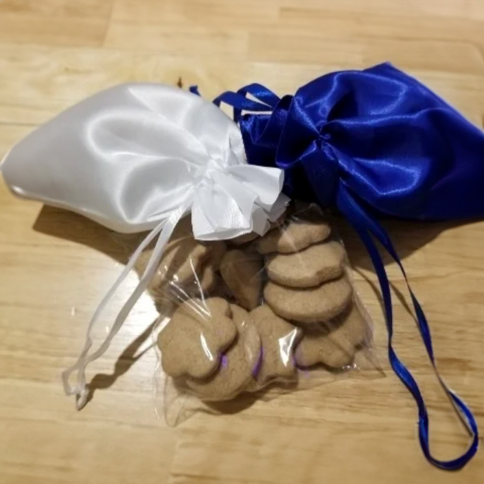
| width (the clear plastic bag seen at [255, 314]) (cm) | 10.2 |
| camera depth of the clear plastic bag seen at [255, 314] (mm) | 486 |
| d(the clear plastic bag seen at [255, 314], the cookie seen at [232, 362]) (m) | 0.032 |
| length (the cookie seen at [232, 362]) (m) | 0.043 |
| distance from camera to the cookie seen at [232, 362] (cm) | 46.7 |
